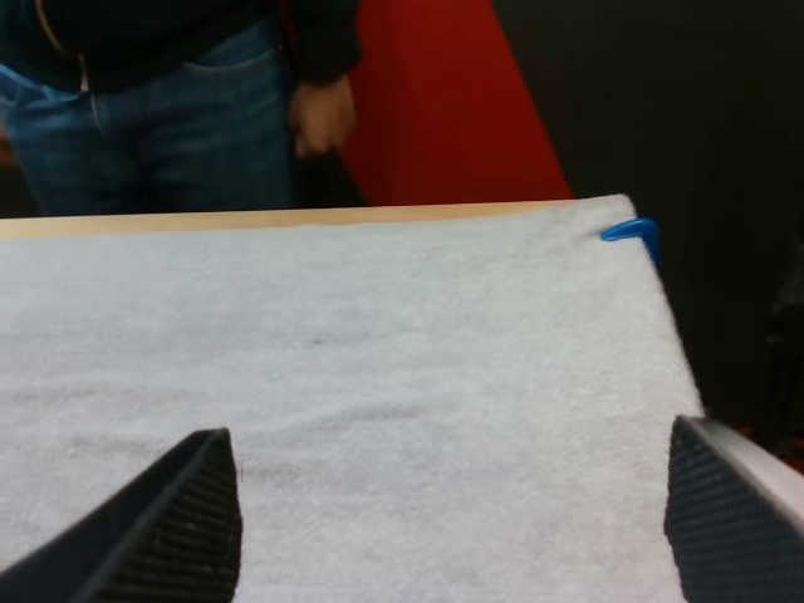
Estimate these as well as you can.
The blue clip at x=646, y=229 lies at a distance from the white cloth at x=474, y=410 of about 0.30 m.
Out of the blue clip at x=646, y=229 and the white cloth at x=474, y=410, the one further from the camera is the blue clip.
